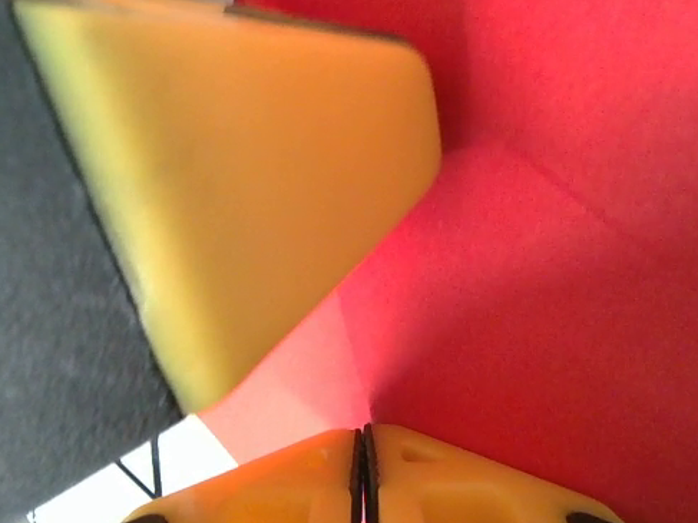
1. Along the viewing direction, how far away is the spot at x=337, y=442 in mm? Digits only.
82
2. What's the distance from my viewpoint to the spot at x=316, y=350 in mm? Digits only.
98
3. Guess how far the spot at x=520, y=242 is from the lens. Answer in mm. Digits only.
68
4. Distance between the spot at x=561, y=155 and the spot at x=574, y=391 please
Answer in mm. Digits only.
29
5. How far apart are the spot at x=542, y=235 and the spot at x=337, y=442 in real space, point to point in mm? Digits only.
41
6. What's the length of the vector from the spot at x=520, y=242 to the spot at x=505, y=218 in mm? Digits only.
3
